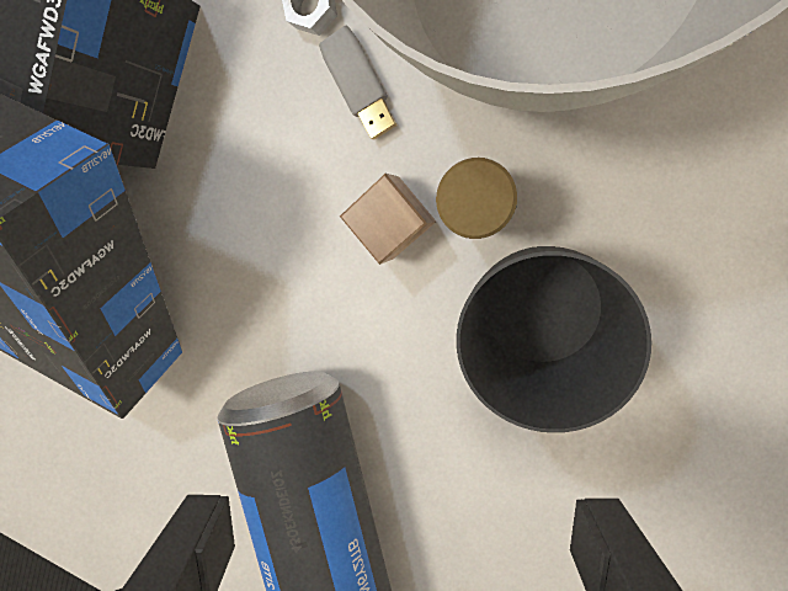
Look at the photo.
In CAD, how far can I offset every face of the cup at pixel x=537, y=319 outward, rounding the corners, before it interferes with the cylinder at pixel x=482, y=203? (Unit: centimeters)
0.9 cm

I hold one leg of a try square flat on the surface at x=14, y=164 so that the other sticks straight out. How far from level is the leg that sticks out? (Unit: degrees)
39°

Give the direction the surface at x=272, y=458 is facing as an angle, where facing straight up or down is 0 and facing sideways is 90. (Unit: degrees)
12°

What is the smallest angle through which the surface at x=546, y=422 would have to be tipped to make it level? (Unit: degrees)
89°

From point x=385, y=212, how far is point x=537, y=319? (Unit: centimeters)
7.7 cm

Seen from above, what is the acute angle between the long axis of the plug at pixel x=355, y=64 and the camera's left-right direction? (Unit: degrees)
61°

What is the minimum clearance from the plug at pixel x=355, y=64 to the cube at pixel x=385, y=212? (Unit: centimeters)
1.9 cm

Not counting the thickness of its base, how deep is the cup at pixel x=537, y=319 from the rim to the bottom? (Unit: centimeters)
5.9 cm

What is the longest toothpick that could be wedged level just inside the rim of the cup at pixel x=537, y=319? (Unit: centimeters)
5.4 cm

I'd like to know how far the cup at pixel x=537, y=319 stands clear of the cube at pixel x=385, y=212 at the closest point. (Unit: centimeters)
3.0 cm

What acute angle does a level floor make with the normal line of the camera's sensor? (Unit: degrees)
73°

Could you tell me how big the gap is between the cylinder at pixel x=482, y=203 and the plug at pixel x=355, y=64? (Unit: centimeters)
3.6 cm

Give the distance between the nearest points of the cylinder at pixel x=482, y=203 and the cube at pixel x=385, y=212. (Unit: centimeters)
0.9 cm

